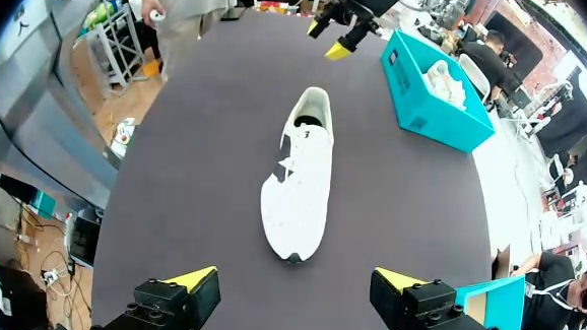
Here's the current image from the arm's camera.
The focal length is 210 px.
How broad is the shoe seen at (x=296, y=190)?
Answer: Looks like 9.0 centimetres.
How far from the camera would you say the shoe seen at (x=296, y=190) is?
Answer: I'd say 31.7 centimetres.
